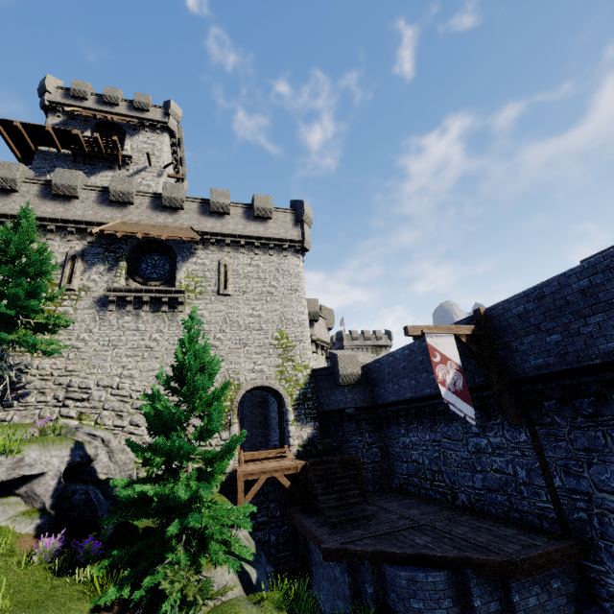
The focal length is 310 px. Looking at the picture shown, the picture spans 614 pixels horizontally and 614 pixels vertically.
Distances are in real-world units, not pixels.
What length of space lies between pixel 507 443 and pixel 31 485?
15.4 meters

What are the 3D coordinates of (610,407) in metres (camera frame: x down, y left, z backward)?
(2.57, -7.77, -7.86)

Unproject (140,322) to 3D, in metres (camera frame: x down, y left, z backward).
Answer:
(0.91, 9.55, -17.61)

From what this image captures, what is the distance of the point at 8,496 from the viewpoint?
9.06 metres

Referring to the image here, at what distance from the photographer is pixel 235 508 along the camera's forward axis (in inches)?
371

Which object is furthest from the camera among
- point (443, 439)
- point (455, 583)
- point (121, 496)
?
point (443, 439)

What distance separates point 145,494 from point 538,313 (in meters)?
12.1

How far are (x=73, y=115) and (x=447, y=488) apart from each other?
39566 millimetres

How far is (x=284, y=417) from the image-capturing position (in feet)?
60.1

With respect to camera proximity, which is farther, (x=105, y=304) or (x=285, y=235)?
(x=285, y=235)

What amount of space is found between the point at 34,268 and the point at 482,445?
64.7ft

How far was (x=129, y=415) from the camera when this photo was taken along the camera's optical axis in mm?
15305

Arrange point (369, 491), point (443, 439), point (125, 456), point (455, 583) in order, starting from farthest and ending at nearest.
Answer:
1. point (369, 491)
2. point (443, 439)
3. point (125, 456)
4. point (455, 583)

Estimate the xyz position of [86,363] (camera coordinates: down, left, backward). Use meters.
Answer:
(2.94, 11.55, -16.11)

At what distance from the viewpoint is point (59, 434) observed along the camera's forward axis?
37.7ft

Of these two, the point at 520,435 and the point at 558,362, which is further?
the point at 520,435

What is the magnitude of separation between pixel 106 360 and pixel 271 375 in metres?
8.99

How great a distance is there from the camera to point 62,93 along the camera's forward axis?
27719mm

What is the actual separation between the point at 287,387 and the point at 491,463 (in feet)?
35.7

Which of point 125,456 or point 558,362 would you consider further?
point 125,456

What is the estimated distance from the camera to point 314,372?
19453mm

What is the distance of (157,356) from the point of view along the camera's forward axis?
1720cm

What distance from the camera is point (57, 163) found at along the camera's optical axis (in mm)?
25562
